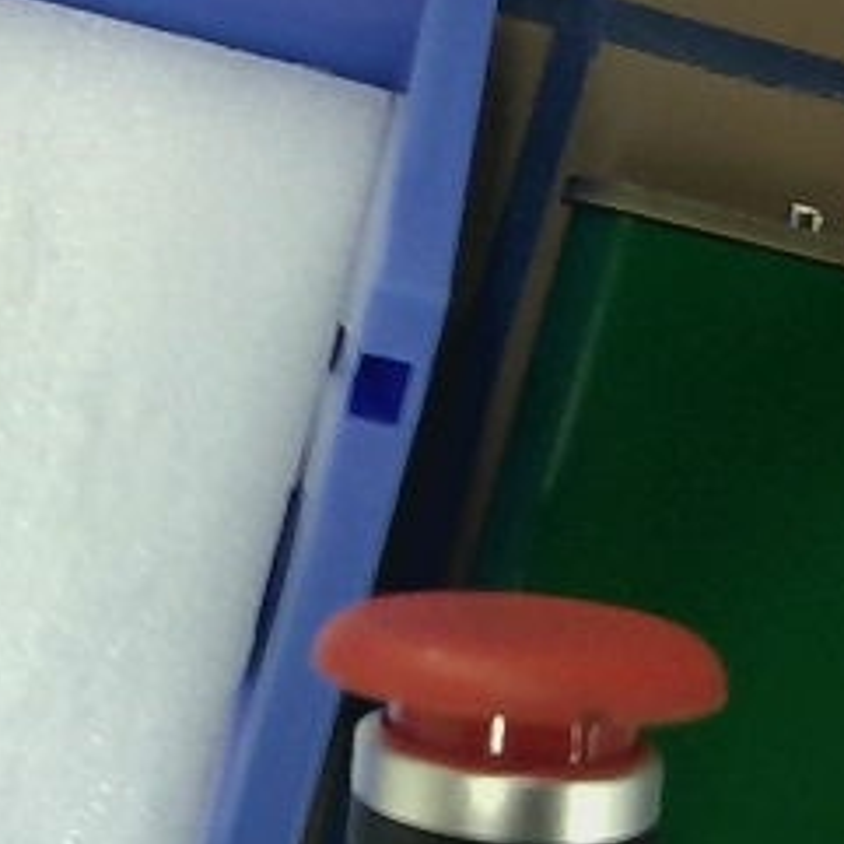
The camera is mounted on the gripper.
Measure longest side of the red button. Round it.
roughly 0.04 m
